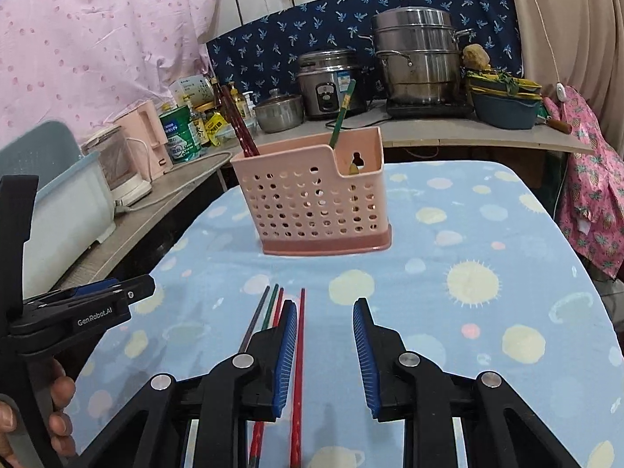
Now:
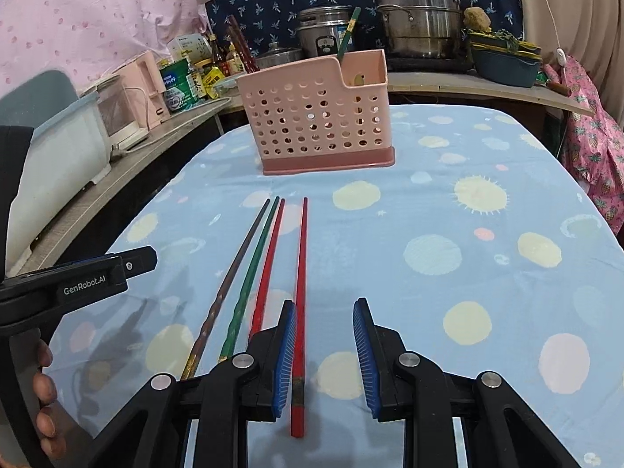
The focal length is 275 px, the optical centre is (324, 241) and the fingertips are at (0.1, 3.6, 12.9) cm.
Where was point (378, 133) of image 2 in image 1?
[374, 219]
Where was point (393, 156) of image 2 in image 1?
[390, 237]
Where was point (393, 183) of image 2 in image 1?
[387, 273]
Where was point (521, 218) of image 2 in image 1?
[510, 309]
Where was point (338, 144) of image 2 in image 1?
[335, 230]
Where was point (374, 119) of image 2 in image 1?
[369, 206]
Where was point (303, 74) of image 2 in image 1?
[298, 162]
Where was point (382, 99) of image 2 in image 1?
[377, 187]
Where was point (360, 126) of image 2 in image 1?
[356, 213]
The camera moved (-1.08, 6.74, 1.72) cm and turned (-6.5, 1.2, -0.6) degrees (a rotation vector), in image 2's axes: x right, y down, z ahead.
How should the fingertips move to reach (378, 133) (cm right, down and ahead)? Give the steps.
Same point in image 1: (374, 219)
Lens distortion: too large to triangulate
Depth by eye: about 30.9 cm
Right of the camera: about 6.5 cm
Down from the camera: about -13.0 cm
From the fingertips = (right, down, depth) - fingertips = (6.5, -13.0, 30.9) - (0.1, 3.6, 12.9) = (6.4, -16.6, 18.0) cm
Between the fingers? no
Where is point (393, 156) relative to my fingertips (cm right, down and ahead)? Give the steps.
Same point in image 1: (390, 237)
Lens distortion: too large to triangulate
Depth by eye: about 33.4 cm
Right of the camera: about 8.9 cm
Down from the camera: about -11.0 cm
From the fingertips = (right, down, depth) - fingertips = (8.9, -11.0, 33.4) - (0.1, 3.6, 12.9) = (8.8, -14.6, 20.5) cm
Between the fingers? no
